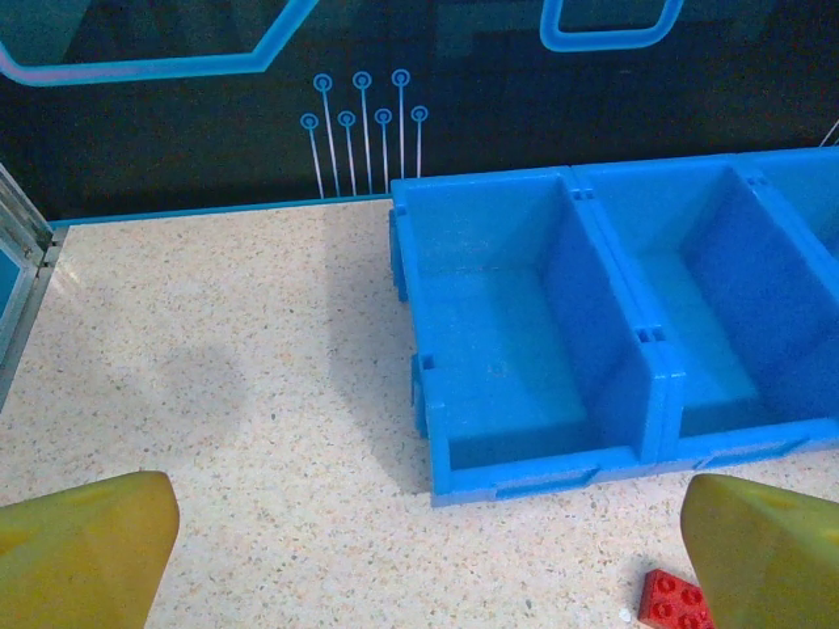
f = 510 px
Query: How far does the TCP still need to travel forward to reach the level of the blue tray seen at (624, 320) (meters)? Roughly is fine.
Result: The blue tray seen at (624, 320): 0.24 meters.
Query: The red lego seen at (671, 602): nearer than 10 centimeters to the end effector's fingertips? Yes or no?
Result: No.
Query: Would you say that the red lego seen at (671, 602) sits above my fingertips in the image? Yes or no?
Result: No.
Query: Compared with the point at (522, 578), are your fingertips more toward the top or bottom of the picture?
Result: The fingertips are closer to the top edge than the point at (522, 578).
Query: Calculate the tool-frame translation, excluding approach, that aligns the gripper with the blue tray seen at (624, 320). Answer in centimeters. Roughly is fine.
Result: The sideways and vertical offset from the gripper's axis to the blue tray seen at (624, 320) is 13 centimeters to the right and 9 centimeters down.
